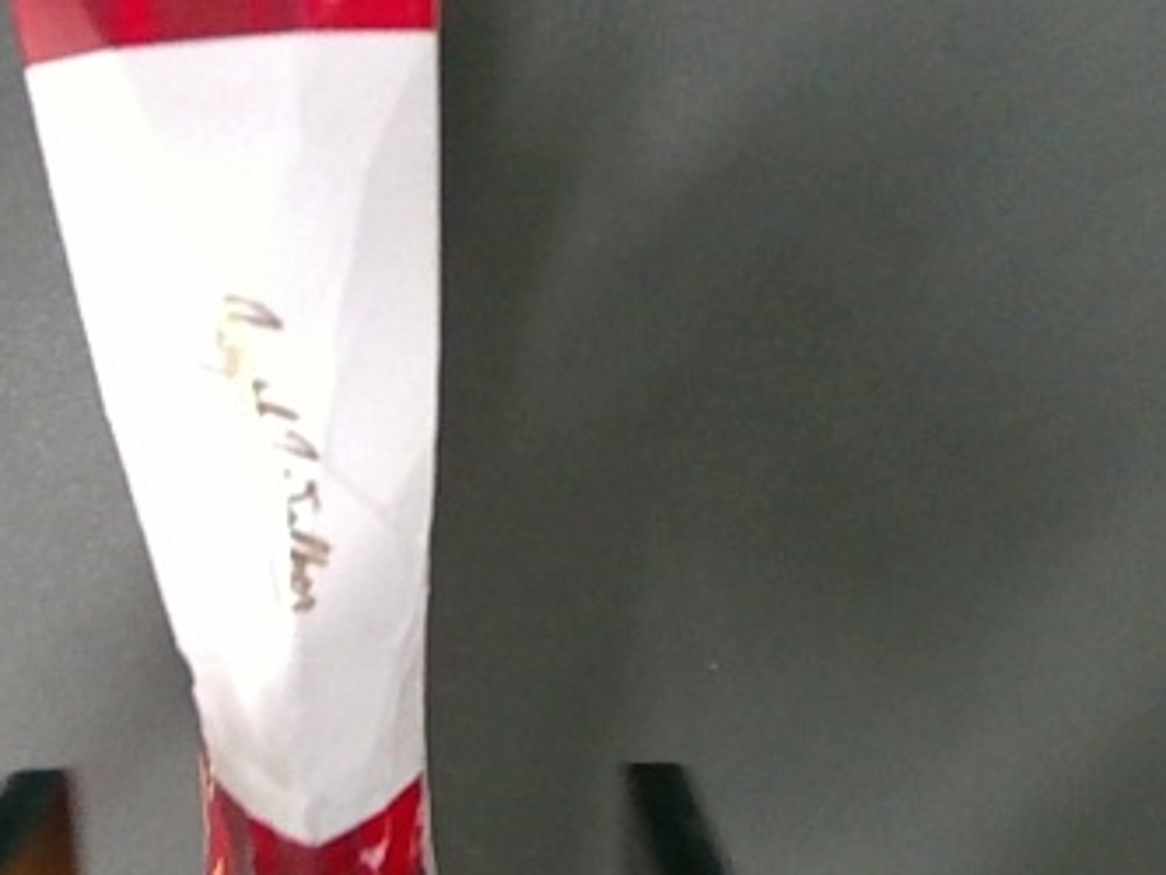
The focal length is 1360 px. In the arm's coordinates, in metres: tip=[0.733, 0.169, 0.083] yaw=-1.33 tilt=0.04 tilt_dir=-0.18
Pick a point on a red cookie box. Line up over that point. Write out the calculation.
Red cookie box: at (257, 467)
Where the gripper would land: (336, 809)
Offset right in the picture: about -0.005 m
Offset up in the picture: about 0.048 m
Picture right, in the arm's axes = (cos(yaw), sin(yaw)) = (cos(-1.33), sin(-1.33)) = (0.238, -0.971)
Picture up, in the arm's axes = (-sin(yaw), cos(yaw)) = (0.971, 0.238)
Move = offset right * picture right + offset up * picture up = -0.005 * (0.238, -0.971) + 0.048 * (0.971, 0.238) = (0.045, 0.016) m
Goal = tip + move = (0.733, 0.169) + (0.045, 0.016) = (0.778, 0.185) m
Length of the move = sqrt(0.045^2 + 0.016^2) = 0.048 m
Lined up to begin with (within 0.02 m)? 0.048 >= 0.02, so no
